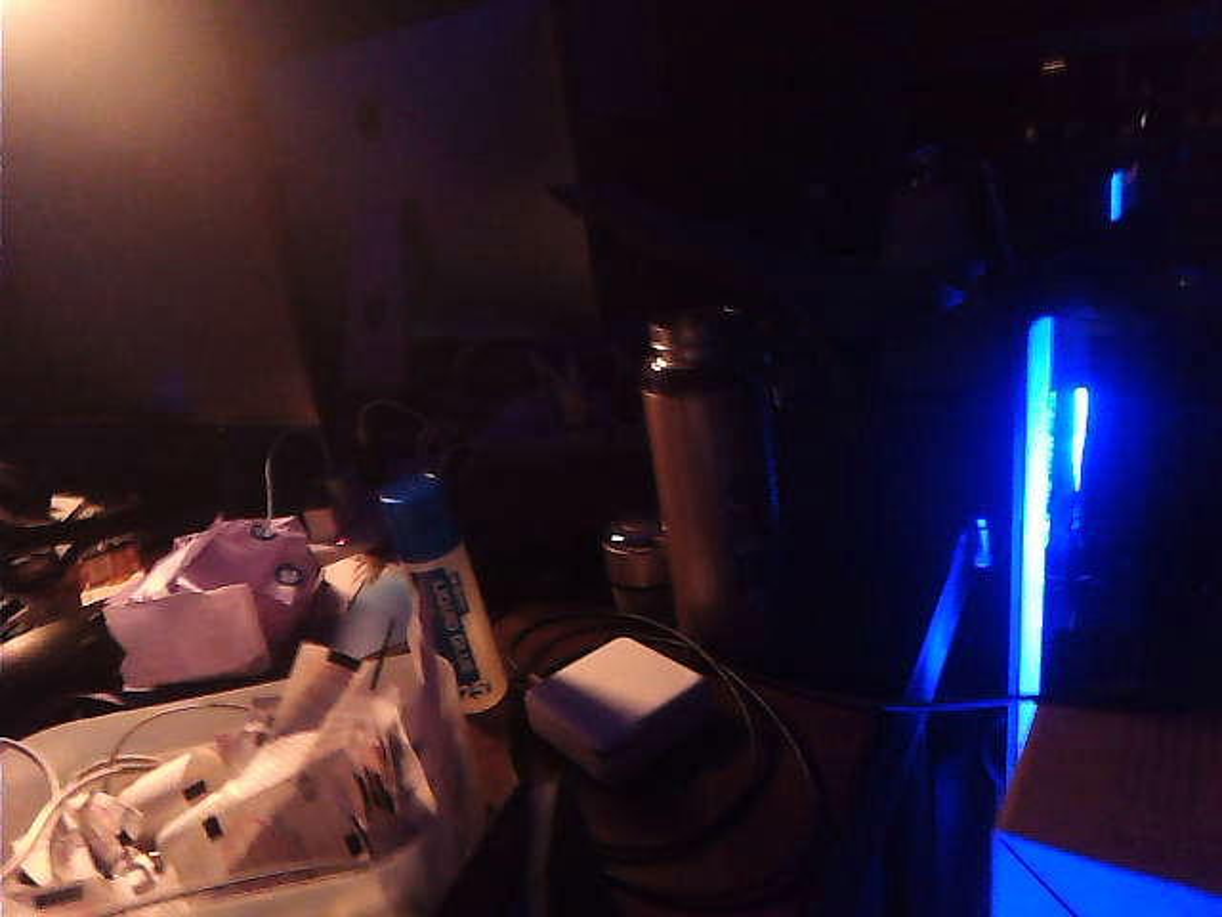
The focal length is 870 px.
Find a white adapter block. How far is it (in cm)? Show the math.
Location: (617, 702)
Opposite edges: (546, 741), (702, 674)
Span in pixels = √((702 − 546)² + (741 − 674)²) = 170 px
True span ≈ 9.3 cm
Depth = focal length × true span / span in pixels = 870 × 9.3 / 170 = 47.6 cm
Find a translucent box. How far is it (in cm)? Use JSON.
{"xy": [228, 870], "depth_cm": 33.2}
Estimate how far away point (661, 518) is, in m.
0.61
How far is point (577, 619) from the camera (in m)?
0.63
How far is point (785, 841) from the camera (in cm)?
40.4
